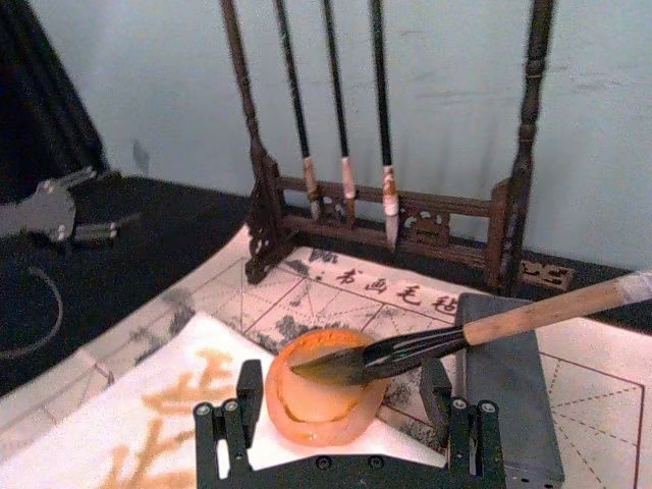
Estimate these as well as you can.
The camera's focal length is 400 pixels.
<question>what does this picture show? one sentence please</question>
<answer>a robot gripper reaches toward a round orange dish with a big dark-tipped brush resting on it, on a table set up for calligraphy.</answer>
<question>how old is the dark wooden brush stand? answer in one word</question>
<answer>unknown</answer>
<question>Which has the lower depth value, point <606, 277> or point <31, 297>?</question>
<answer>point <606, 277></answer>
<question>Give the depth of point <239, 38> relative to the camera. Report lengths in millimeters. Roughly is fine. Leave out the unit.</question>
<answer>359</answer>
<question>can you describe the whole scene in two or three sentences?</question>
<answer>a calligraphy setup sits on a dark table against a pale bluish wall, with a dark wooden stand holding hanging brushes at the back. in front, a large brush with a wooden handle lies across a dark grey flat object and a round orange dish, over a mat printed with grids and chinese characters. a white sheet with yellowish-brown brush strokes is on the left, and black gripper jaws show at the bottom.</answer>
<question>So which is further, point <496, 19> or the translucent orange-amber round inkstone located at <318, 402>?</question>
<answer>point <496, 19></answer>
